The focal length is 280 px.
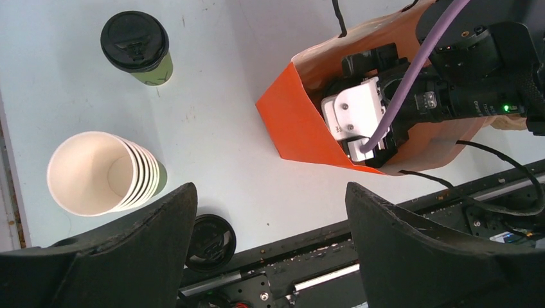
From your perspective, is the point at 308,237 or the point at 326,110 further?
the point at 308,237

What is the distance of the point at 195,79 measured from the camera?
50.3cm

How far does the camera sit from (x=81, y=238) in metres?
0.079

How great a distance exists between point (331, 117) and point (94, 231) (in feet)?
0.710

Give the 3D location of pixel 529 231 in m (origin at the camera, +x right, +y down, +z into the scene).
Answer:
(0.495, 0.149, 0.530)

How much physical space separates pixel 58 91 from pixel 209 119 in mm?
258

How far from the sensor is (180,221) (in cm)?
12.2

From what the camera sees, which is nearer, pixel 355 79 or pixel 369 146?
pixel 369 146

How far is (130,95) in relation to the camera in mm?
484

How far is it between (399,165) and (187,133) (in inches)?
13.79

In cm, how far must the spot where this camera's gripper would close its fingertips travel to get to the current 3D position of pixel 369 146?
12.8

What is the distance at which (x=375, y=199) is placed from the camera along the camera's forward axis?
112 mm

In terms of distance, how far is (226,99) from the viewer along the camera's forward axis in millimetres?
508

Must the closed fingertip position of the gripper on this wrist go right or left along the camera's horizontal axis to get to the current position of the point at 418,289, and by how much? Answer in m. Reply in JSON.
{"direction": "right", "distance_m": 0.041}

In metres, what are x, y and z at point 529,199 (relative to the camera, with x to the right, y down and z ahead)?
(0.518, 0.090, 0.554)

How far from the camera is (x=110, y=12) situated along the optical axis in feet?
1.619

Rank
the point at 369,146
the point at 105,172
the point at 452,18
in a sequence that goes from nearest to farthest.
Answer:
the point at 452,18
the point at 369,146
the point at 105,172

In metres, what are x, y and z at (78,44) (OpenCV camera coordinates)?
(-0.343, -0.194, 0.480)

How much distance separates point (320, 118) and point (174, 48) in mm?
367

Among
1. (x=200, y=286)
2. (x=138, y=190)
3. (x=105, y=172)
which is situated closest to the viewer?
(x=138, y=190)

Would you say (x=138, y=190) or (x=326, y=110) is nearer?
(x=326, y=110)

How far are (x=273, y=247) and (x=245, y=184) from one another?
0.124m

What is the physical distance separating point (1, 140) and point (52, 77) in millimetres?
129

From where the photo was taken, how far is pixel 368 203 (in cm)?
11.3

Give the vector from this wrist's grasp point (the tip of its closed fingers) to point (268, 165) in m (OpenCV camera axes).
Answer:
(-0.007, 0.002, 0.359)

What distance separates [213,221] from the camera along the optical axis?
0.466 meters

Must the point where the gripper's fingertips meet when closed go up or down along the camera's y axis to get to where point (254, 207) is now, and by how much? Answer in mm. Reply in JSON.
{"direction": "down", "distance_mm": 77}
